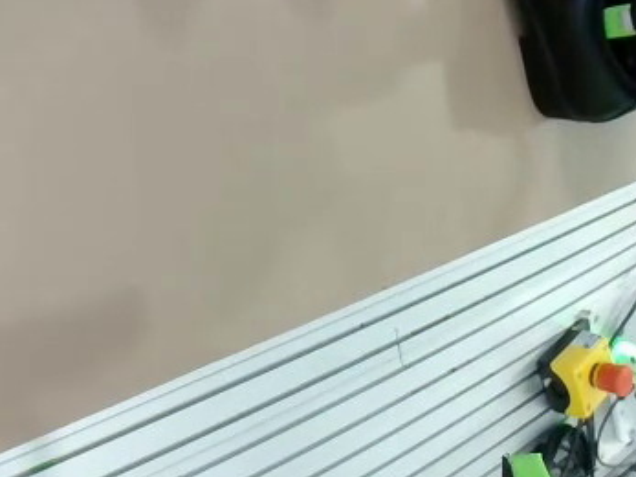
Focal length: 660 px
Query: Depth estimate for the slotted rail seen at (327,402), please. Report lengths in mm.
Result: 596 millimeters
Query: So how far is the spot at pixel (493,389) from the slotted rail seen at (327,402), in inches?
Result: 9.1 inches
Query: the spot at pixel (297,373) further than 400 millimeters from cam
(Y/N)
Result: Y
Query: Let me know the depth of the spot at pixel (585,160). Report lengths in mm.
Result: 561 millimeters
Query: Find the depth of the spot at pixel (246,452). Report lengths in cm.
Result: 55.3 centimeters
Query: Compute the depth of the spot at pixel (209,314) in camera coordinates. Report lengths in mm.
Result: 374 millimeters
